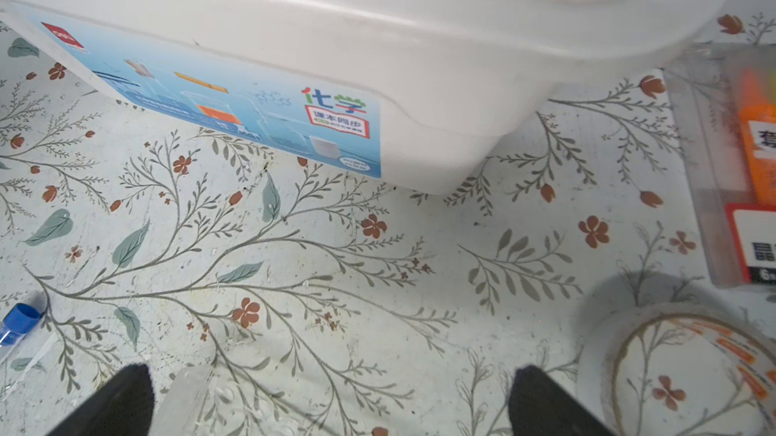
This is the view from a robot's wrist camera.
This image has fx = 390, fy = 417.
toward the tape roll seen at (704, 405), the camera-relative depth direction for the white bin seen at (338, 7): farther
Increasing the gripper's distance from the tape roll seen at (704, 405) requires a lateral move to the left.
The horizontal direction the white bin seen at (338, 7) must move in the image to reach the tape roll seen at (704, 405) is right.
The way the white bin seen at (338, 7) must go, vertically in the frame, to land at the tape roll seen at (704, 405) is down.
